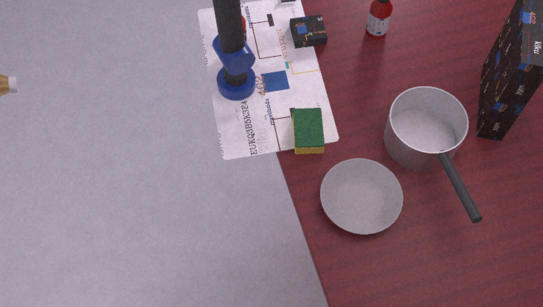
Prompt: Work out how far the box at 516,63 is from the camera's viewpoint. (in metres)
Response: 1.19

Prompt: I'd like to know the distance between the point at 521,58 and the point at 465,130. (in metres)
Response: 0.22

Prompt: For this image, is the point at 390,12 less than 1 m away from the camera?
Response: Nope.

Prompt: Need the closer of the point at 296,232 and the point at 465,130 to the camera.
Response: point at 465,130

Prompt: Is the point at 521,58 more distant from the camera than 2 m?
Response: Nope.

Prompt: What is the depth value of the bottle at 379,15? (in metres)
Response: 1.46

